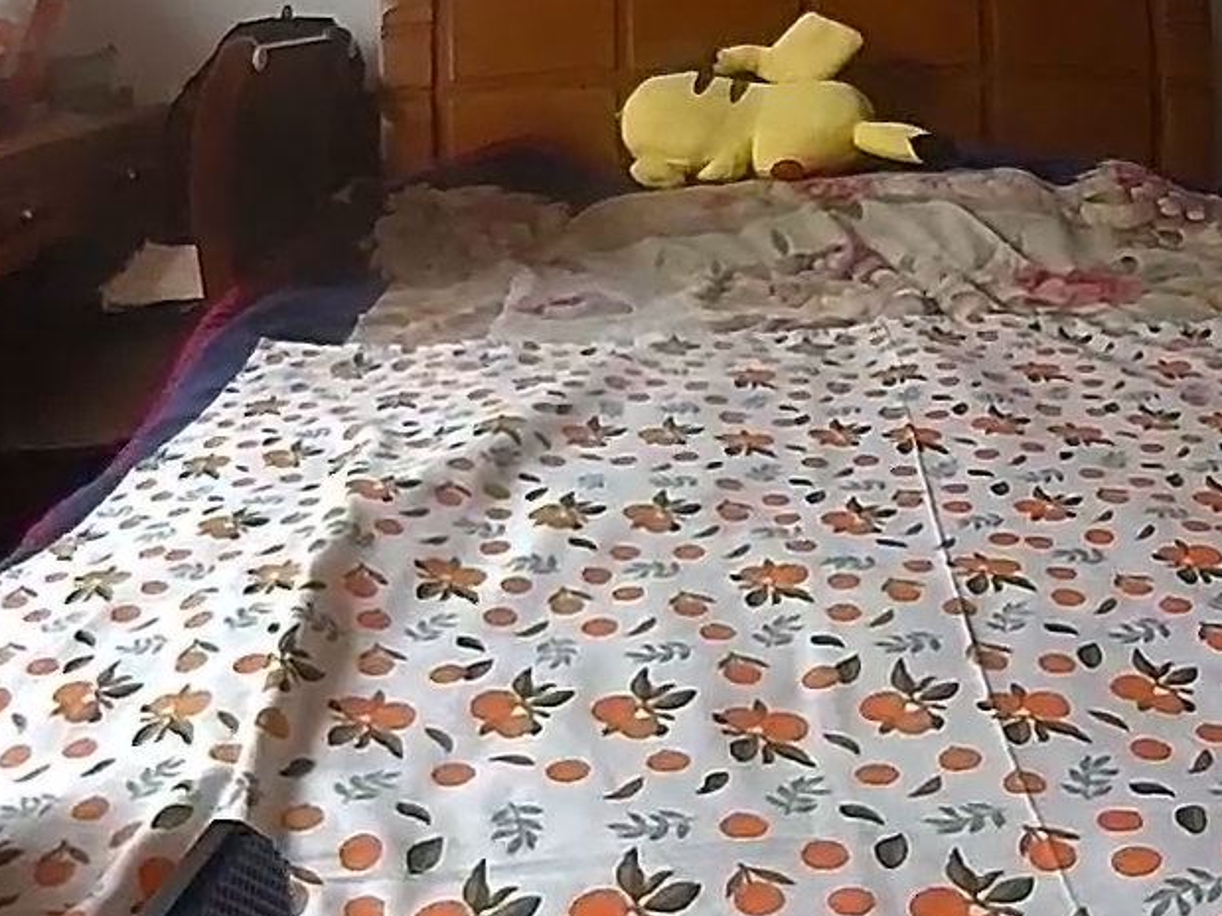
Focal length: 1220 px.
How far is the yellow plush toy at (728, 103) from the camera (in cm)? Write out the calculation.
Physical size ~ 37.6 cm
Endpoints: (620, 117), (855, 88)
Size in the image = sqrt((855 - 620)**2 + (117 - 88)**2) = 237 px
Distance = focal length * physical size / size in the image = 1220 * 37.6 / 237 = 193.6 cm
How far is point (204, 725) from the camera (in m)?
0.591
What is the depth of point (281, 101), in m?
1.432
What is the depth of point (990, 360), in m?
1.185
